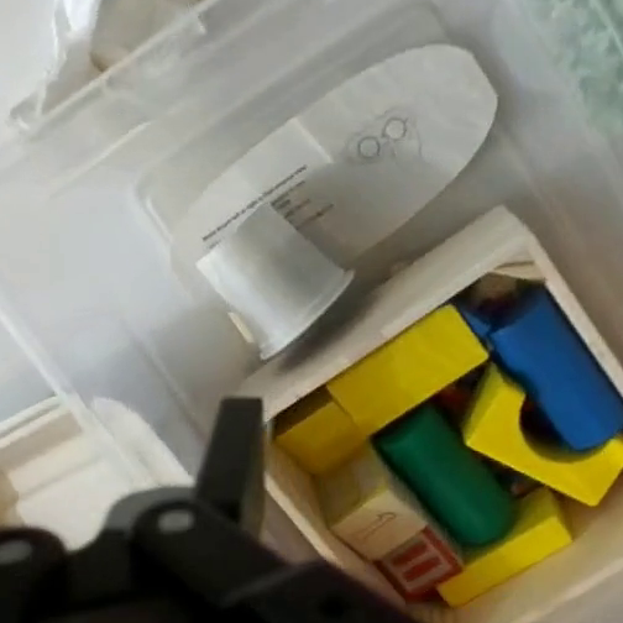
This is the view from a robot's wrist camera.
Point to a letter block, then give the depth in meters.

<387, 522>, 0.361 metres

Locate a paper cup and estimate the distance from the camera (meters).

<276, 273>, 0.338 metres

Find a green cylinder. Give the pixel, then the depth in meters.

<445, 475>, 0.369 metres

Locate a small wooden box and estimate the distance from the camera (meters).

<611, 558>, 0.355 metres

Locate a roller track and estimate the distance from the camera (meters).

I can't see the roller track here.

